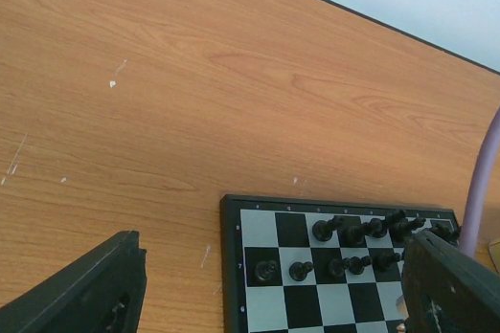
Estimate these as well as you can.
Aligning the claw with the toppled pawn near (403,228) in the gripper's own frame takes 0.13 meters right and 0.19 meters down.
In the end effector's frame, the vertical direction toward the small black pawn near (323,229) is down.
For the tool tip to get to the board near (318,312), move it 0.04 meters right, 0.20 meters down and 0.14 meters forward.
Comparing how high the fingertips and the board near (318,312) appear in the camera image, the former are higher.
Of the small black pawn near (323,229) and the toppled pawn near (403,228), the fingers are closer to the small black pawn.
